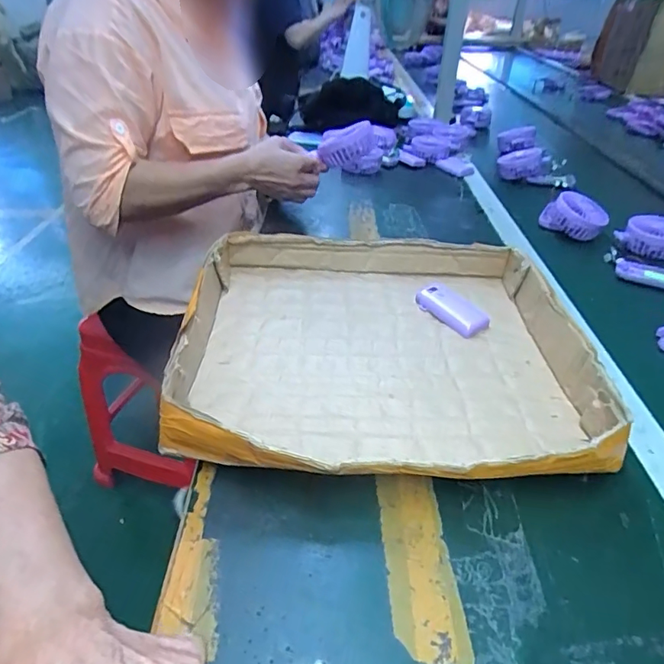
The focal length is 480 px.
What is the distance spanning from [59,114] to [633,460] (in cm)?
76.7

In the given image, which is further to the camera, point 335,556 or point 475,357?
point 475,357

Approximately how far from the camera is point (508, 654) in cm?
31.3

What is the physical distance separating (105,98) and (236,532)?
54.9 centimetres

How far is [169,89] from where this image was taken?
2.246ft

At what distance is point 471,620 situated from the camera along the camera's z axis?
0.33m

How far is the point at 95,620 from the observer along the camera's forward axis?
0.24 meters

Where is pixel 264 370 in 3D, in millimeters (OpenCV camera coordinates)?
(-73, 42, 524)

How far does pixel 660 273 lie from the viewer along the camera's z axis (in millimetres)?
722

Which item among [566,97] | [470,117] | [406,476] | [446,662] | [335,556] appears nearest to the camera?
[446,662]

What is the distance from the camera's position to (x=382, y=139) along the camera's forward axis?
3.926 ft

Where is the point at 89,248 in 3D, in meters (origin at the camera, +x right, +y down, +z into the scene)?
(-0.411, -0.142, 0.820)

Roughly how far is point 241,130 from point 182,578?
664 mm

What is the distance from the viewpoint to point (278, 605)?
0.33 m

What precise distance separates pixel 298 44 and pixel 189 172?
224.1 cm

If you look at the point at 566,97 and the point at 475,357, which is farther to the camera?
the point at 566,97

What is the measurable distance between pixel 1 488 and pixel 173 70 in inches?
24.25

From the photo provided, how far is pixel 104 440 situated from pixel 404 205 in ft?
2.99

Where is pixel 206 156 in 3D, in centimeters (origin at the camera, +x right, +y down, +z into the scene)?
(-19.0, -26.6, 73.1)

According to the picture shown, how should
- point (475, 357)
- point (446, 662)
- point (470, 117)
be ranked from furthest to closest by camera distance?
point (470, 117) > point (475, 357) > point (446, 662)

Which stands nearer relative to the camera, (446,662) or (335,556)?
(446,662)

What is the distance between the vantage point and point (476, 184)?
42.21 inches

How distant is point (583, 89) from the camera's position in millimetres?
2119
